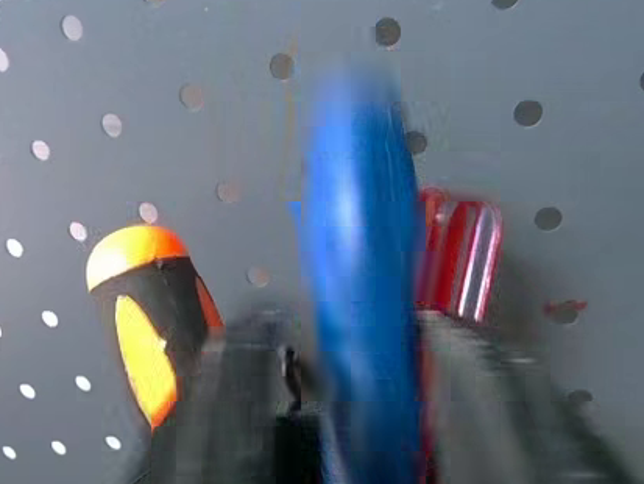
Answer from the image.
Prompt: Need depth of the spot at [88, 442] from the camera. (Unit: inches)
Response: about 8.2 in

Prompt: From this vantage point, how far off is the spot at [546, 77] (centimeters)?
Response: about 13.2 cm

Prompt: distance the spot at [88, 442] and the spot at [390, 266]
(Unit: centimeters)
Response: about 15.8 cm

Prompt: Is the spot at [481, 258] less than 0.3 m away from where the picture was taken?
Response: yep

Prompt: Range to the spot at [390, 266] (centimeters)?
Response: about 9.9 cm

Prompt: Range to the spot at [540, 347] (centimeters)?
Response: about 15.7 cm

